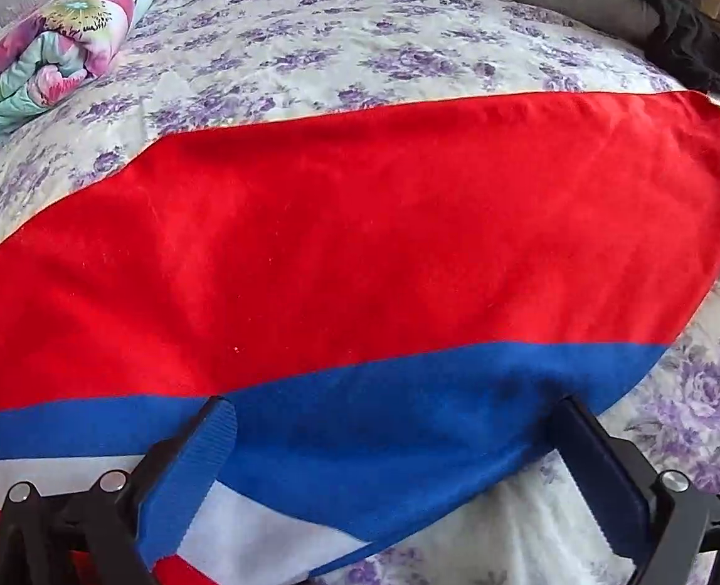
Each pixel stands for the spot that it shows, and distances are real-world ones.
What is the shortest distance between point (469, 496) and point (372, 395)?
0.041 m

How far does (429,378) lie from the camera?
4.38 inches

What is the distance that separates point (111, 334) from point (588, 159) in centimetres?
23.3

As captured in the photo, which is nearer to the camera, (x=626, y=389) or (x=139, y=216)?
(x=626, y=389)

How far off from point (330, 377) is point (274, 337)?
24 millimetres

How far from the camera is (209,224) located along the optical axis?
14.9cm

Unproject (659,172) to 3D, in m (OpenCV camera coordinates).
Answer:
(0.173, -0.071, 0.168)

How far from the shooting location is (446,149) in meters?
0.175

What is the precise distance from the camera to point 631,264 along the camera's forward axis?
0.439 ft

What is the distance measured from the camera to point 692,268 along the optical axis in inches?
5.11

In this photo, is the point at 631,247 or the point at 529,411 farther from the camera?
the point at 631,247

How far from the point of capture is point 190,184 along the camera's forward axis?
0.160 metres

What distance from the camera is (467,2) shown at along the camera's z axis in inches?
15.22

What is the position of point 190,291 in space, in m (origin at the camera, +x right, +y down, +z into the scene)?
(-0.062, 0.000, 0.132)

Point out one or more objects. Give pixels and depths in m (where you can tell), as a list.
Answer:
- floral bedspread [334, 26]: 0.321 m
- rolled floral quilt [41, 63]

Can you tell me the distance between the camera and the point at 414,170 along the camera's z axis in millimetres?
167

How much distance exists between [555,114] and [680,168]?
0.091 m

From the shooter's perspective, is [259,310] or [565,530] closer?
[565,530]
